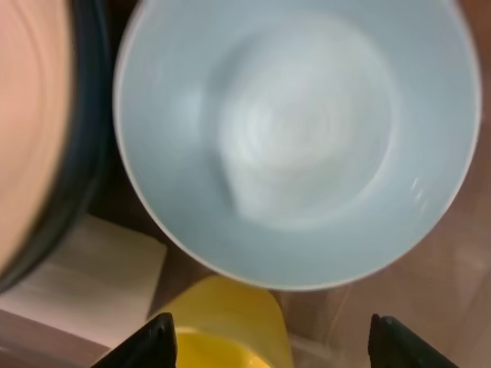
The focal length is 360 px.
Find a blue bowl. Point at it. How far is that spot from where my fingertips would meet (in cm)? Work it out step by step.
Where the fingertips would meet: at (281, 331), depth ~ 9.5 cm
Blue bowl: at (291, 227), depth ~ 16.3 cm
Ahead = object depth - fingertip depth = 16.3 - 9.5 = 6.8 cm
Right of the fingertips ~ 0.4 cm
Down from the fingertips ~ -2.2 cm
Straight-line distance = sqrt(ahead**2 + right**2 + down**2) = sqrt(6.8**2 + 0.4**2 + (-2.2)**2) = 7.2 cm
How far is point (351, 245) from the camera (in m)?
0.142
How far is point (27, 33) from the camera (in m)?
0.149
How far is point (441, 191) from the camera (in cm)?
12.5
